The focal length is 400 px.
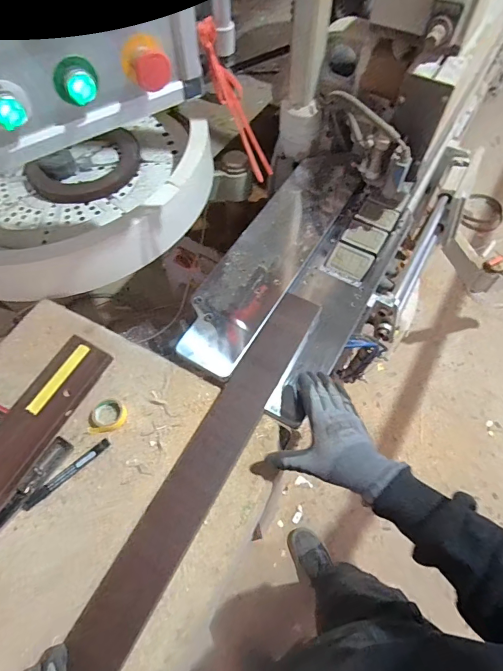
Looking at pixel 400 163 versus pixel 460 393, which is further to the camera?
pixel 460 393

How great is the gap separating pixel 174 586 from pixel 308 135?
825 millimetres

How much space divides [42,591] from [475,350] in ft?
5.888

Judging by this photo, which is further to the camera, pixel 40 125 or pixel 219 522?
pixel 219 522

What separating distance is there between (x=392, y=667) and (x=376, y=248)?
639 mm

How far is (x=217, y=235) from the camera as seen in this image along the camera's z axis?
1105 millimetres

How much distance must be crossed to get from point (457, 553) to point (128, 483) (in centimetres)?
41.5

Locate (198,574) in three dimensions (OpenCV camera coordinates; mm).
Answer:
(-68, 306, 507)

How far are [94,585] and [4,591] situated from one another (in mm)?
114

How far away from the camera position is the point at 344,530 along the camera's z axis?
138.8cm

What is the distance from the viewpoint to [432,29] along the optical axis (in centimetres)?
58.5

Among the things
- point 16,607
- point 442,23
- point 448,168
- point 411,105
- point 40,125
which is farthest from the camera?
point 448,168

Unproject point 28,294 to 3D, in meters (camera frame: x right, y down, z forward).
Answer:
(-0.406, -0.075, 0.721)

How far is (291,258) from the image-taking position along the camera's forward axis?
2.385ft

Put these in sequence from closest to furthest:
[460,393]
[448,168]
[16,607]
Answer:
[16,607], [448,168], [460,393]

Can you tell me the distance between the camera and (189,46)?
17.05 inches

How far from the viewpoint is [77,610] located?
19.32 inches

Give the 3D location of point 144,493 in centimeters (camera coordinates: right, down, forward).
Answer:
(-15.0, 22.0, 55.3)

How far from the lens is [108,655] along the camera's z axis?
0.465m

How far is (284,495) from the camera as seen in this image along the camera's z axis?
142.1 cm

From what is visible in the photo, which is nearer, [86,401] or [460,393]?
[86,401]

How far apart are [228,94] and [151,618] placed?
2.168 ft

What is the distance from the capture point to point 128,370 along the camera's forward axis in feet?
2.100
